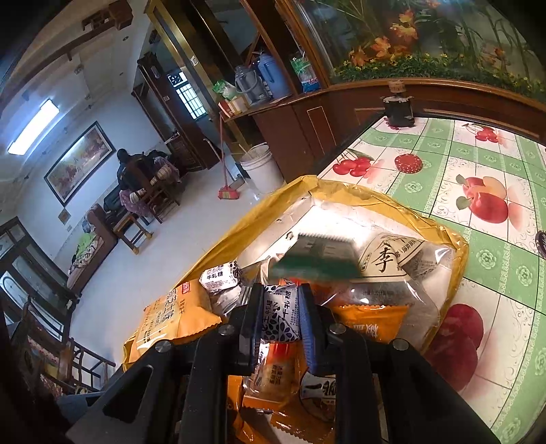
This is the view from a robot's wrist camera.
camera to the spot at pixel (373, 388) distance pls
0.05 meters.
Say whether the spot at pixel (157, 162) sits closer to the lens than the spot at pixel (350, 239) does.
No.
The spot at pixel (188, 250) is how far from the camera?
1.85 meters.
